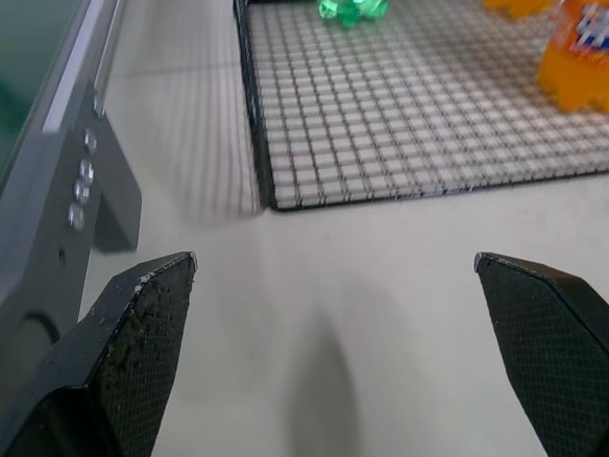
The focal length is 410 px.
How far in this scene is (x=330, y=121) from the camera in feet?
0.838

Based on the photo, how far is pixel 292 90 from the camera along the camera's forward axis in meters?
0.273

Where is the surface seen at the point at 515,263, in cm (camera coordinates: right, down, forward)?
(4.5, 0.8, 8.8)

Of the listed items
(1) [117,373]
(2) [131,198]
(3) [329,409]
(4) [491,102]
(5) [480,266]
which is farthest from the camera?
(4) [491,102]

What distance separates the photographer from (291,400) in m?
0.146

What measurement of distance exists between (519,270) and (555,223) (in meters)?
0.139

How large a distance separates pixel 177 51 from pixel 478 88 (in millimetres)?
213

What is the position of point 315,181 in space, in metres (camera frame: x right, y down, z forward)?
(0.006, -0.025, 0.222)

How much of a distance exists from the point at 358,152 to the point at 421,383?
0.444ft

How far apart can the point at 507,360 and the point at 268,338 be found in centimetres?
9.4

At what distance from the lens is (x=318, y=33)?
31.7 centimetres

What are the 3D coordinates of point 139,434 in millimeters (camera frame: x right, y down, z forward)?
(-28, 35, 68)

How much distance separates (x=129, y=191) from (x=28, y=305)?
0.098 meters

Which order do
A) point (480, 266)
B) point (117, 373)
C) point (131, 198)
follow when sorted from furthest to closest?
point (131, 198) > point (480, 266) > point (117, 373)

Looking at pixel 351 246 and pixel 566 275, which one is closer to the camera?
pixel 566 275

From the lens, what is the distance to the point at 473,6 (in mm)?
345

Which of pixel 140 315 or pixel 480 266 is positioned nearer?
pixel 140 315

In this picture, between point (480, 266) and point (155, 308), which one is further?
point (480, 266)

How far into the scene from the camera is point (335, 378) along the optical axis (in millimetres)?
151

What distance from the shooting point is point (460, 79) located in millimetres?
287

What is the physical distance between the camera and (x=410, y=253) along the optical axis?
0.189 meters

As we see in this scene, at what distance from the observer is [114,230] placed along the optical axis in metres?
0.174

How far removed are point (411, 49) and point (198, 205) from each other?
20.8 cm
